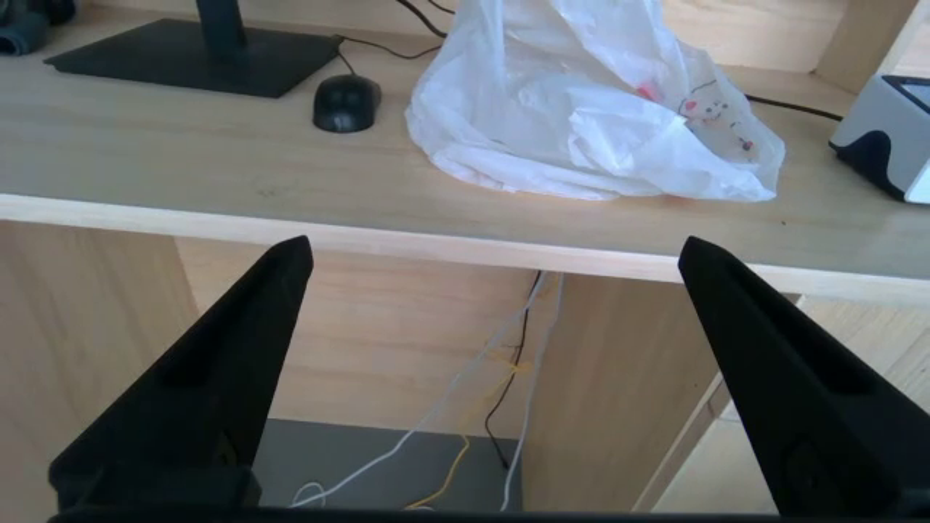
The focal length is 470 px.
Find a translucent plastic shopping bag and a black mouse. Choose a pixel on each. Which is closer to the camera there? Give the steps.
Translucent plastic shopping bag: at (583, 100), depth: about 24.3 cm
Black mouse: at (346, 100), depth: about 37.1 cm
Compare the depths: 24.3 < 37.1
Closer: translucent plastic shopping bag
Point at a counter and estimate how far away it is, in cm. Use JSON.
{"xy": [509, 236], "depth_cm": 26.7}
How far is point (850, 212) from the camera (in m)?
0.31
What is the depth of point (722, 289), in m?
0.10
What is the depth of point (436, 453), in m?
1.06
